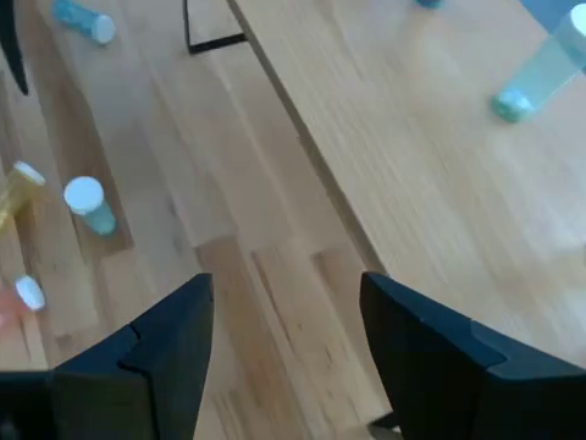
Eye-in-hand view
- If one sentence says the yellow bottle at (23, 179) is not left of centre and another says the yellow bottle at (23, 179) is not right of centre, which sentence is wrong, the second or the first?
= the first
- To turn away from the white cap at (83, 191), should the wrist camera pan left or right?
= right
- Hooking the white cap at (83, 191) and towing it leftward across the picture would take it which way, toward the centre or away from the centre?
= away from the centre
